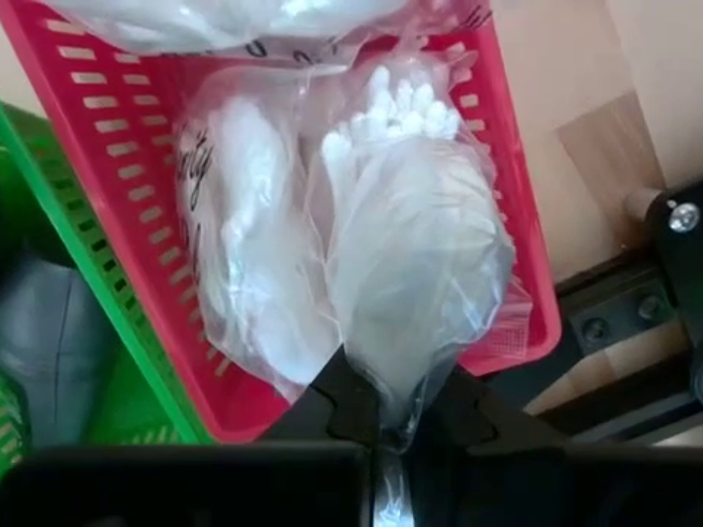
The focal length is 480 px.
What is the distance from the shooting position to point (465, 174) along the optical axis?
92mm

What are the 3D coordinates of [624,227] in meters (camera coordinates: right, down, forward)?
(0.108, -0.014, 0.190)

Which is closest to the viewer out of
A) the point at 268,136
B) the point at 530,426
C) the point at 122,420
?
the point at 530,426

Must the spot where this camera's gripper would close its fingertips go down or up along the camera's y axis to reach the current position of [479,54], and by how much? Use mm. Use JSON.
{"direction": "up", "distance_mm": 70}

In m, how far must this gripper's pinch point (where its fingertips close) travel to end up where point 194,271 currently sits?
0.07

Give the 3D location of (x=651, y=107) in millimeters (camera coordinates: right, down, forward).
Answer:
(110, -57, 176)

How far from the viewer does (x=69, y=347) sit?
0.511 feet

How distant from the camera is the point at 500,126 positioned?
121 millimetres

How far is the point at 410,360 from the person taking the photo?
0.266ft

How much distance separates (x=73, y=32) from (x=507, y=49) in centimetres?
13.9

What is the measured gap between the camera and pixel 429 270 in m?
0.08

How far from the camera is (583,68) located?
0.17 metres

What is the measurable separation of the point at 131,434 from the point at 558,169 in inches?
8.16

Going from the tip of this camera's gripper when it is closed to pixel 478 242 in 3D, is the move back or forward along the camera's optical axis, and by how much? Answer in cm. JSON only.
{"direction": "back", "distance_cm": 2.5}

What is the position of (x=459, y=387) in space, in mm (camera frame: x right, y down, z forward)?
(17, 20, 76)

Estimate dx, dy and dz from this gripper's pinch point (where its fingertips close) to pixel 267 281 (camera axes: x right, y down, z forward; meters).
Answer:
(-0.031, -0.014, 0.021)

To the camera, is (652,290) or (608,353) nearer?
(652,290)

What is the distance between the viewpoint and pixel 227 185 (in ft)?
0.43

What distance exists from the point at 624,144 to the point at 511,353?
9.7 centimetres

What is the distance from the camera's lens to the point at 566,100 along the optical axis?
0.17 meters

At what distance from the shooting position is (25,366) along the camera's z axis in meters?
0.15

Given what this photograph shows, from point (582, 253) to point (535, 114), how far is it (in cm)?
5.9

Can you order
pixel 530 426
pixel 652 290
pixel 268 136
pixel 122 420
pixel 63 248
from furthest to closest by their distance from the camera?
pixel 122 420 > pixel 652 290 > pixel 63 248 > pixel 268 136 > pixel 530 426

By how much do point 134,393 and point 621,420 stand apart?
206mm

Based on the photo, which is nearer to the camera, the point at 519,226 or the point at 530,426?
the point at 530,426

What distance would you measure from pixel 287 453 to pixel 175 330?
0.390 feet

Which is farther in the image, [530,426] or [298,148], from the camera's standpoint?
[298,148]
